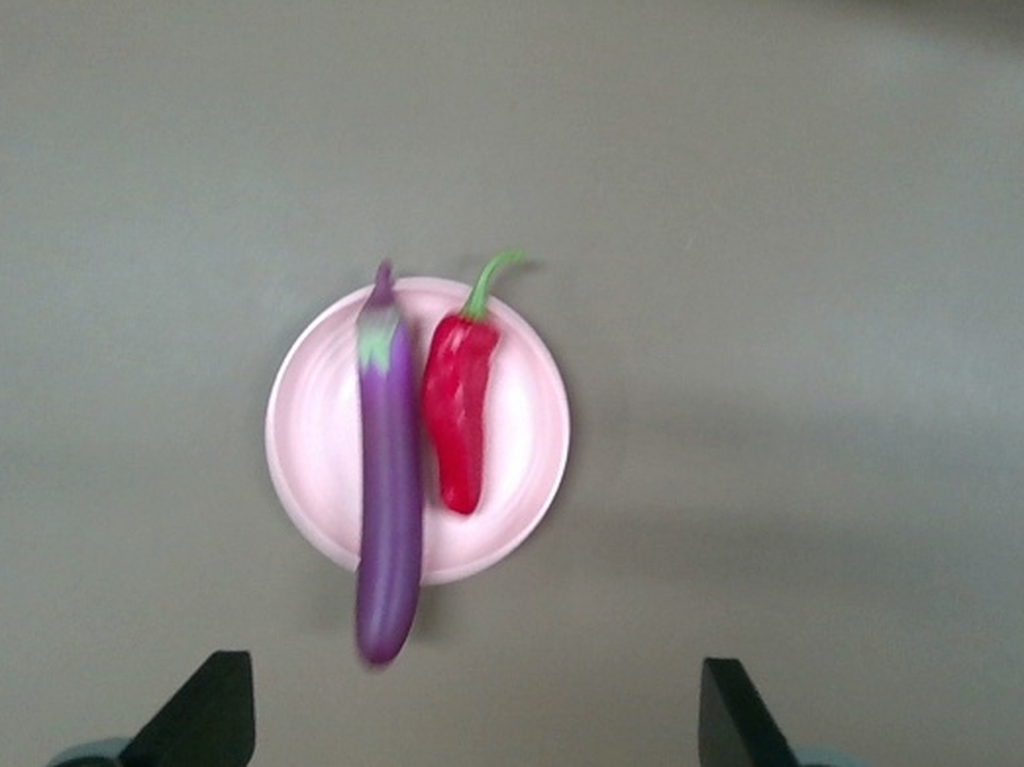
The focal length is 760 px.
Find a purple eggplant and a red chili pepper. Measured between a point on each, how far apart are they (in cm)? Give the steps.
Purple eggplant: at (391, 554), depth ~ 47.0 cm
Red chili pepper: at (465, 338), depth ~ 48.0 cm
Offset in the image plane ~ 14.2 cm
Depth offset = 48.0 - 47.0 = 1.0 cm
Total distance = sqrt(offset in the image plane**2 + depth offset**2) = sqrt(14.2**2 + 1.0**2) = 14.2 cm
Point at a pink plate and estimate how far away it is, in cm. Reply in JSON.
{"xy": [312, 410], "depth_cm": 51.5}
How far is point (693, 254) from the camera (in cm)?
52.3
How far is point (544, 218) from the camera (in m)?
0.520
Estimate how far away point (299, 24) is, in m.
0.508
